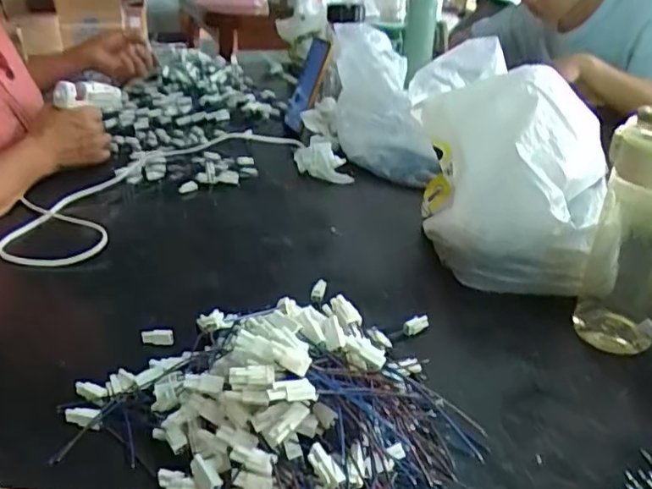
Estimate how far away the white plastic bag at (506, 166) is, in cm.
60.8
